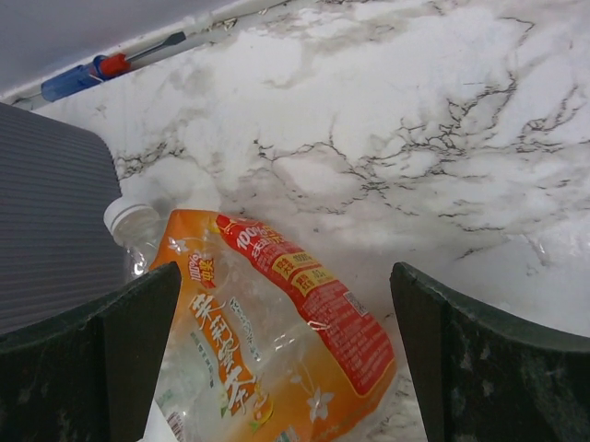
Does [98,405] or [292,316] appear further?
[292,316]

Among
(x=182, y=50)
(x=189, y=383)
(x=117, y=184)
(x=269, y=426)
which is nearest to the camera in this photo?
(x=269, y=426)

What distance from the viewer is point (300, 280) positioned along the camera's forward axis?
16.4 cm

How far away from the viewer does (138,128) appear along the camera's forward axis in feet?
0.95

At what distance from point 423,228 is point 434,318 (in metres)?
0.09

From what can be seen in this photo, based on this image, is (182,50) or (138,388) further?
(182,50)

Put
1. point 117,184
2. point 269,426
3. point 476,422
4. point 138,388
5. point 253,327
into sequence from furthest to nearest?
point 117,184 > point 253,327 > point 269,426 > point 138,388 > point 476,422

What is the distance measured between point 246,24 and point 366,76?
99mm

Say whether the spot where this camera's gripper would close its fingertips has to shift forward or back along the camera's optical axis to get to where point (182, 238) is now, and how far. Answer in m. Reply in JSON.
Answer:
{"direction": "forward", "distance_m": 0.044}

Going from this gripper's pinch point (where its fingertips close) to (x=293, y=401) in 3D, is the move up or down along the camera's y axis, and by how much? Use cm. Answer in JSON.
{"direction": "down", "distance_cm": 5.4}

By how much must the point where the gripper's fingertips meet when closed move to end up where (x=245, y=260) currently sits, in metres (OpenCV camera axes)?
(-0.020, -0.001, 0.031)

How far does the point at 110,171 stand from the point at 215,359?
0.622 feet

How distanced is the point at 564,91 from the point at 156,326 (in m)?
0.20

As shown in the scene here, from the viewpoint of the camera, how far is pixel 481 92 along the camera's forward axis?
176 mm

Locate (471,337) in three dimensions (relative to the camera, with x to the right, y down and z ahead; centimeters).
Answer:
(3.9, 2.5, 8.0)

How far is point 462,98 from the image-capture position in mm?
180

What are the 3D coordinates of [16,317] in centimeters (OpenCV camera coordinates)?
(-17.0, 5.6, 21.5)

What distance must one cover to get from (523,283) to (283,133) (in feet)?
0.51

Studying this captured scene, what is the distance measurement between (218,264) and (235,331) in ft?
0.12

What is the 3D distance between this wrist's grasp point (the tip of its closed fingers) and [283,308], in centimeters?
2.6

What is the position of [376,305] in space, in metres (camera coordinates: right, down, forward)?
(0.043, 0.045, 0.198)

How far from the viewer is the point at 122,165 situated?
29.7 centimetres

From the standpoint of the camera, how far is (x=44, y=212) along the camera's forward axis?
8.93 inches

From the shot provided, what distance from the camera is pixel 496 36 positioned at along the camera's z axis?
17.3 centimetres

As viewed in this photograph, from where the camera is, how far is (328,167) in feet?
0.70

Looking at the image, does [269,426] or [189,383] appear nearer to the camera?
[269,426]

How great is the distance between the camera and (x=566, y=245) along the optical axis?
0.523 feet
